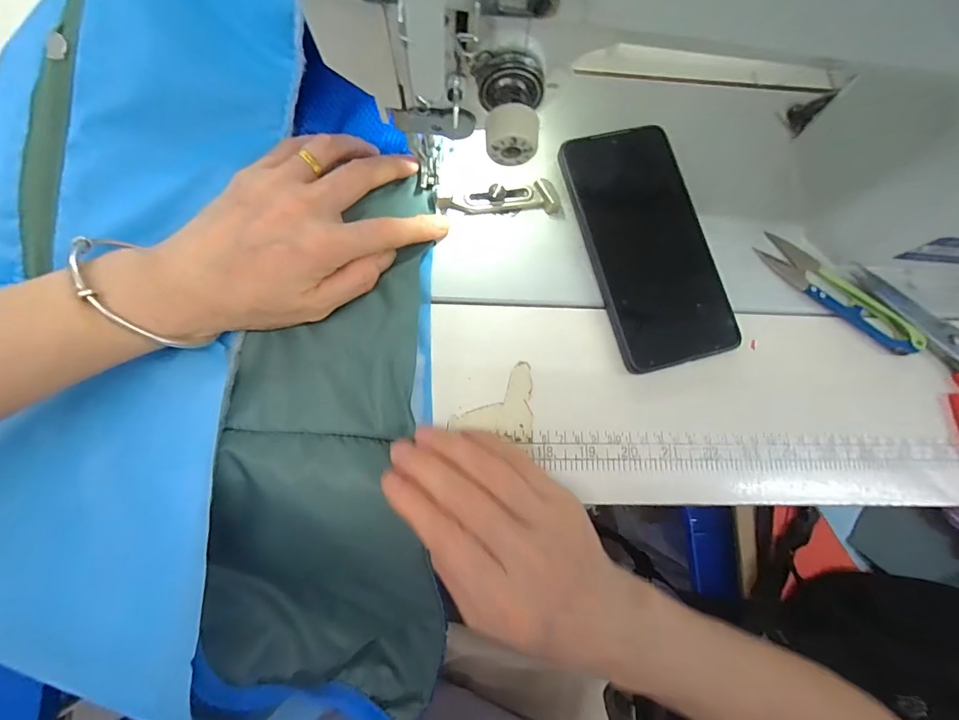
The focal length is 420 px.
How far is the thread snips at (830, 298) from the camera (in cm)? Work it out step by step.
Opposite edges: (764, 234), (926, 342)
Physical size across the line of sight ≈ 13.0 cm
Size in the image = √((926 − 764)² + (342 − 234)²) = 195 px
Depth = focal length × physical size / size in the image = 420 × 13.0 / 195 = 28.0 cm
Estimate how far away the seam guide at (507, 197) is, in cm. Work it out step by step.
Opposite edges: (436, 199), (560, 198)
Physical size across the line of sight ≈ 8.1 cm
Size in the image = √((560 − 436)² + (199 − 198)²) = 124 px
Depth = focal length × physical size / size in the image = 420 × 8.1 / 124 = 27.4 cm
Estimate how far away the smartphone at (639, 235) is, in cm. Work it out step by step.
Opposite edges: (612, 131), (688, 361)
Physical size across the line of sight ≈ 15.9 cm
Size in the image = √((688 − 612)² + (361 − 131)²) = 242 px
Depth = focal length × physical size / size in the image = 420 × 15.9 / 242 = 27.6 cm
